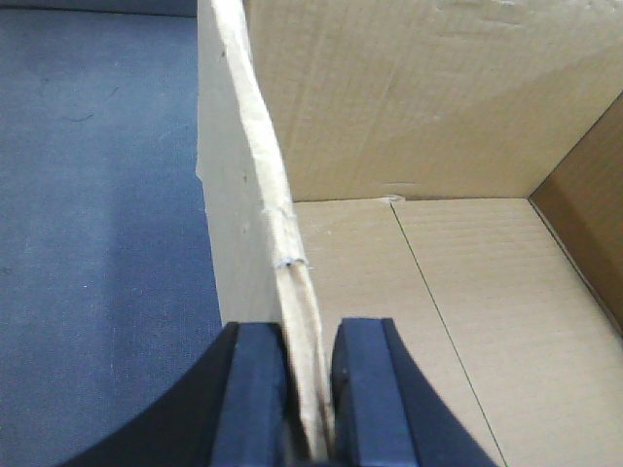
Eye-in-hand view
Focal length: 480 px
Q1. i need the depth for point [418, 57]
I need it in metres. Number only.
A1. 0.288

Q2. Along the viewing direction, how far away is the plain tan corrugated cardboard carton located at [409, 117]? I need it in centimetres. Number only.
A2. 32.7

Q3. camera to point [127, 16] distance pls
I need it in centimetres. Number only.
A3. 81.6

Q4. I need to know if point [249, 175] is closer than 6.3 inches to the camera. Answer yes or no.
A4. yes

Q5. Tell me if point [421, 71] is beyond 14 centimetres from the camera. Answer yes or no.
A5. yes

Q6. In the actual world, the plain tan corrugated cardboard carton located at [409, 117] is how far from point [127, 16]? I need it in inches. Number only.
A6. 26.3

